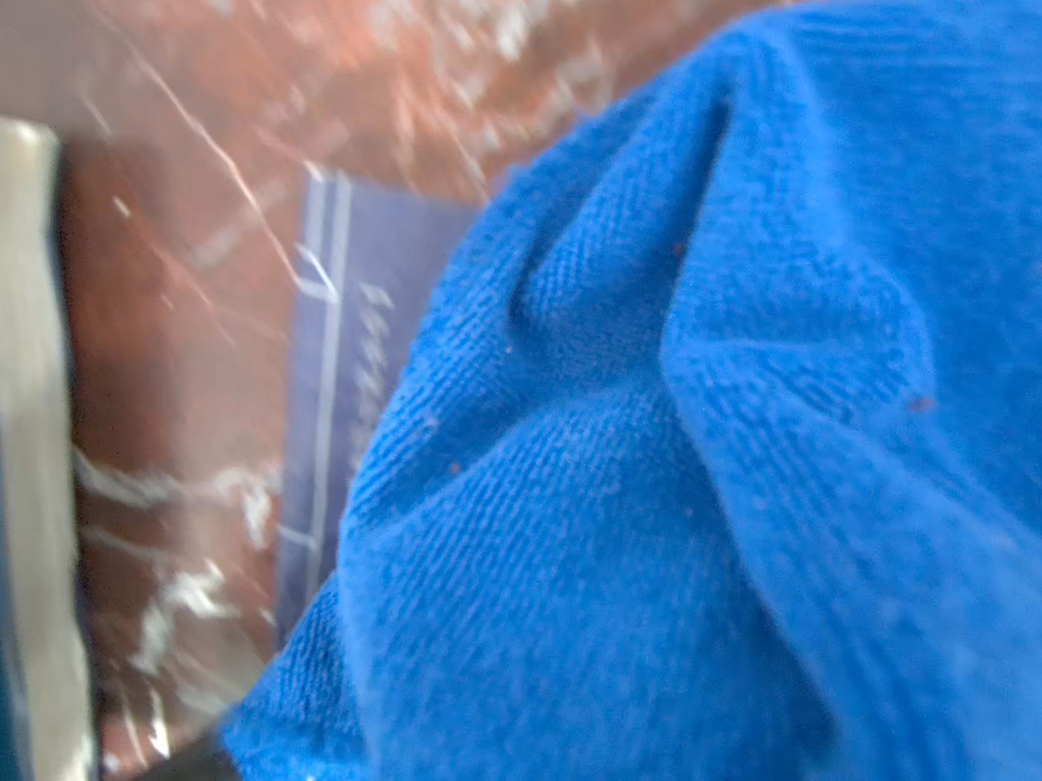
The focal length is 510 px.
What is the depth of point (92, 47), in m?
0.10
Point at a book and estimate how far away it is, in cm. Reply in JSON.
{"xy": [380, 236], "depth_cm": 9.8}
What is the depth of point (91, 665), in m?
0.14
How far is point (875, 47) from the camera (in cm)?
7.1
